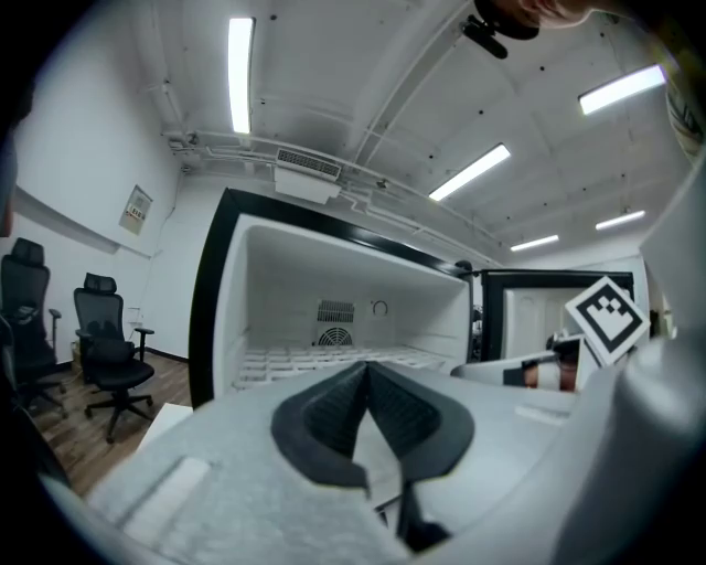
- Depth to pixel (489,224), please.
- about 12.1 ft
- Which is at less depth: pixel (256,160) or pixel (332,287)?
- pixel (332,287)
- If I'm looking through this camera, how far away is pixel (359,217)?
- about 10.1 ft
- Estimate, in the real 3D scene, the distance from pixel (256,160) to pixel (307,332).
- about 9.7 ft
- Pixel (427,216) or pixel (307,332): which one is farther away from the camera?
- pixel (427,216)
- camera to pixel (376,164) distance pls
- about 8.5 ft
